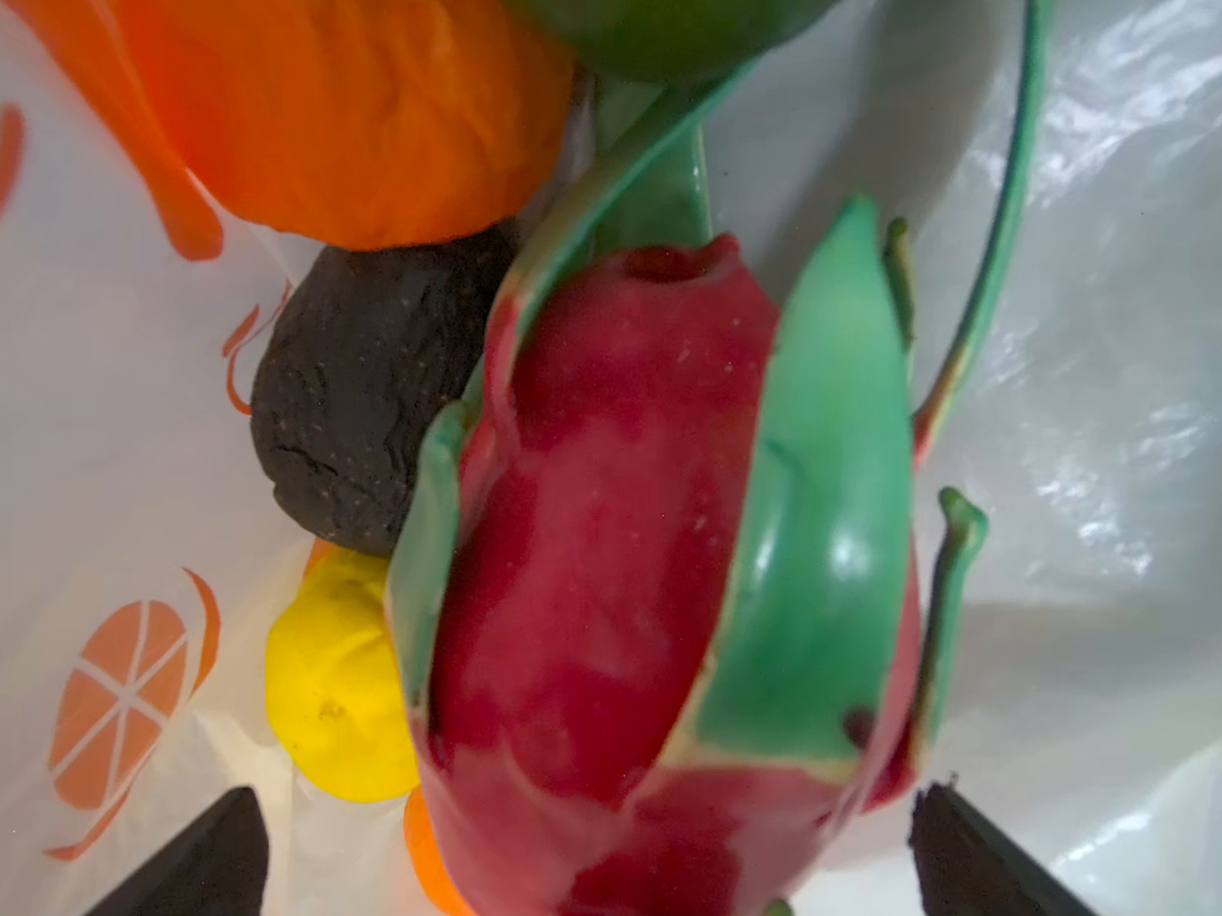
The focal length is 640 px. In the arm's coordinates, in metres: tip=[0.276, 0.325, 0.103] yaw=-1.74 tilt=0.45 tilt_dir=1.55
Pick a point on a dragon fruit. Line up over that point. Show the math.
Dragon fruit: at (593, 596)
Where the gripper would land: (587, 819)
Offset right in the image ≈ -0.002 m
Offset up in the image ≈ 0.035 m
Image right, in the arm's axes = (cos(yaw), sin(yaw)) = (cos(-1.74), sin(-1.74)) = (-0.168, -0.986)
Image up, in the arm's axes = (-sin(yaw), cos(yaw)) = (0.986, -0.168)
Move = offset right × image right + offset up × image up = -0.002 × (-0.168, -0.986) + 0.035 × (0.986, -0.168) = (0.035, -0.004) m
Goal = tip + move = (0.276, 0.325) + (0.035, -0.004) = (0.311, 0.321) m
Length of the move = √(0.035² + (-0.004)²) = 0.035 m
Lined up before moving (within 0.02 m)? 0.035 ≥ 0.02, so no
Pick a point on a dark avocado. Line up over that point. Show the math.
Dark avocado: at (348, 428)
Where the gripper would land: (587, 819)
Offset right in the image ≈ -0.074 m
Offset up in the image ≈ 0.027 m
Image right, in the arm's axes = (cos(yaw), sin(yaw)) = (cos(-1.74), sin(-1.74)) = (-0.168, -0.986)
Image up, in the arm's axes = (-sin(yaw), cos(yaw)) = (0.986, -0.168)
Move = offset right × image right + offset up × image up = -0.074 × (-0.168, -0.986) + 0.027 × (0.986, -0.168) = (0.039, 0.068) m
Goal = tip + move = (0.276, 0.325) + (0.039, 0.068) = (0.315, 0.393) m
Length of the move = √(0.039² + 0.068²) = 0.078 m
Lined up before moving (within 0.02 m)? 0.078 ≥ 0.02, so no
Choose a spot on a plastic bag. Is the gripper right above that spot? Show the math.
Plastic bag: at (1181, 301)
Where the gripper would land: (587, 819)
Offset right in the image ≈ 0.071 m
Offset up in the image ≈ 0.058 m
Image right, in the arm's axes = (cos(yaw), sin(yaw)) = (cos(-1.74), sin(-1.74)) = (-0.168, -0.986)
Image up, in the arm's axes = (-sin(yaw), cos(yaw)) = (0.986, -0.168)
Move = offset right × image right + offset up × image up = 0.071 × (-0.168, -0.986) + 0.058 × (0.986, -0.168) = (0.045, -0.080) m
Goal = tip + move = (0.276, 0.325) + (0.045, -0.080) = (0.321, 0.245) m
Length of the move = √(0.045² + (-0.080)²) = 0.092 m
Lined up (within 0.02 m)? 0.092 ≥ 0.02, so no
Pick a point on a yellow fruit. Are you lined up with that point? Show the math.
Yellow fruit: at (338, 693)
Where the gripper would land: (587, 819)
Offset right in the image ≈ -0.083 m
Offset up in the image ≈ -0.042 m (measured in the arm's xy plane; from this camera angle, the point appears above the landing spot)
Image right, in the arm's axes = (cos(yaw), sin(yaw)) = (cos(-1.74), sin(-1.74)) = (-0.168, -0.986)
Image up, in the arm's axes = (-sin(yaw), cos(yaw)) = (0.986, -0.168)
Move = offset right × image right + offset up × image up = -0.083 × (-0.168, -0.986) + (-0.042) × (0.986, -0.168) = (-0.027, 0.089) m
Goal = tip + move = (0.276, 0.325) + (-0.027, 0.089) = (0.249, 0.414) m
Length of the move = √((-0.027)² + 0.089²) = 0.093 m
Lined up (within 0.02 m)? 0.093 ≥ 0.02, so no
